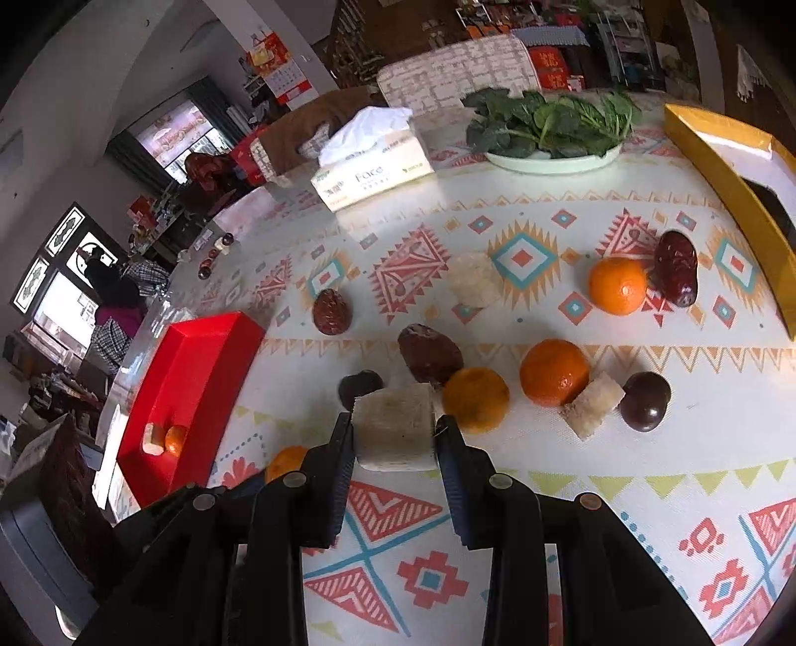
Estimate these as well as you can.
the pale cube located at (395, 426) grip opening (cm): 3.1
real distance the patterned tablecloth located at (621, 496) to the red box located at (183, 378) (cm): 45.5
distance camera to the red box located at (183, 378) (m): 0.337
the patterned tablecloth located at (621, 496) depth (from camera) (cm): 10.0
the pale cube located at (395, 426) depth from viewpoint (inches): 4.4
